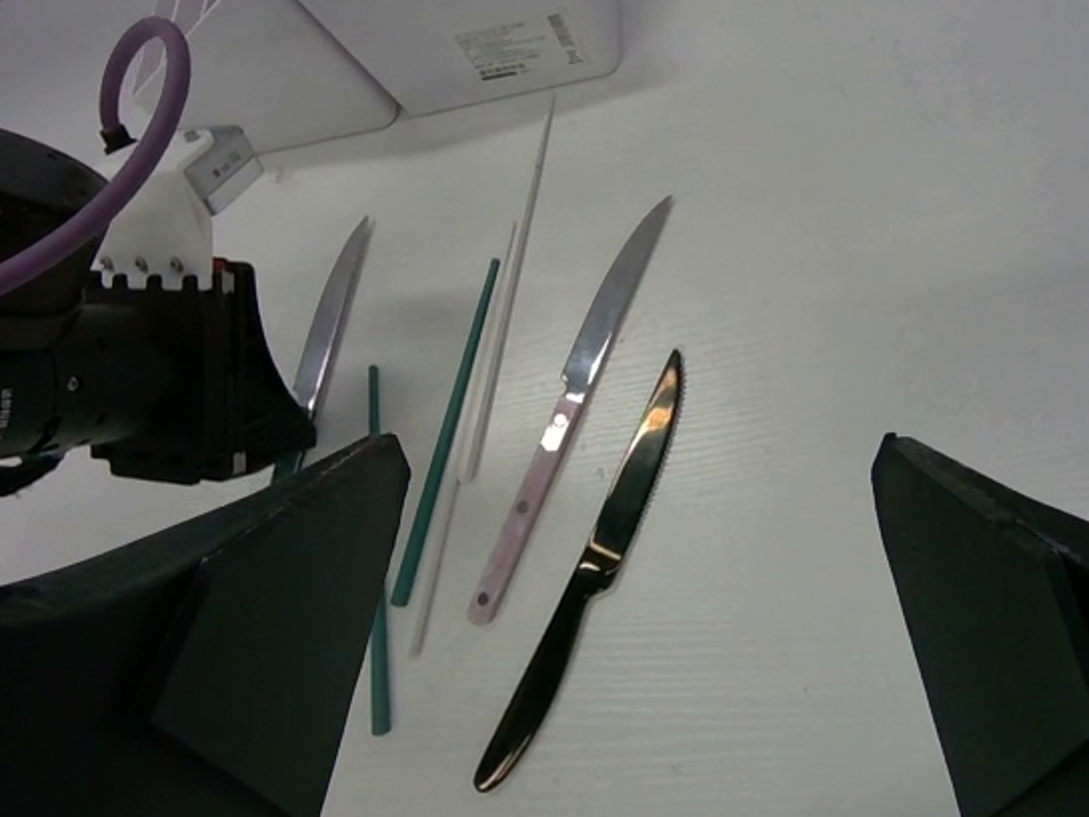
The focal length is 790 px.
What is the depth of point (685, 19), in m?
0.460
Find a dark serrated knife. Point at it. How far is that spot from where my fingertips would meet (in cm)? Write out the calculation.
Where the fingertips would meet: pixel (633, 453), depth ~ 14.9 cm
Dark serrated knife: pixel (637, 475), depth ~ 37.0 cm
Forward = object depth - fingertip depth = 37.0 - 14.9 = 22.1 cm
Right of the fingertips ~ 0.2 cm
Down from the fingertips ~ 4.1 cm
Straight-line distance = sqrt(forward**2 + right**2 + down**2) = sqrt(22.1**2 + 0.2**2 + 4.1**2) = 22.5 cm
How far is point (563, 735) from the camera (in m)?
0.342
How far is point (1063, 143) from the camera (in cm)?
36.8
